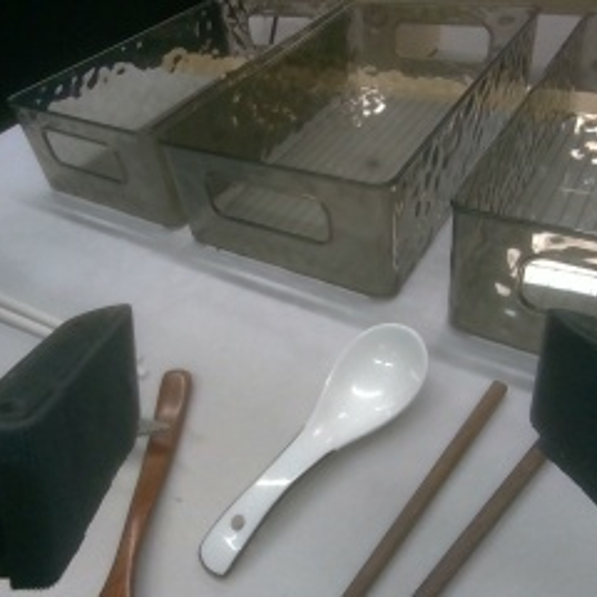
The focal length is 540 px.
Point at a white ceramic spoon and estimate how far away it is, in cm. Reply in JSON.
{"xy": [376, 379], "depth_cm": 26.7}
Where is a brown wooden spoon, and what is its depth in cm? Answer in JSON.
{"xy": [175, 391], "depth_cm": 27.2}
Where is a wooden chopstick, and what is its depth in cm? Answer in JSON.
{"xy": [488, 404], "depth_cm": 24.5}
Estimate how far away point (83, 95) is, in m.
0.46
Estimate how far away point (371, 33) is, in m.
0.47
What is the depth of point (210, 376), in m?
0.28
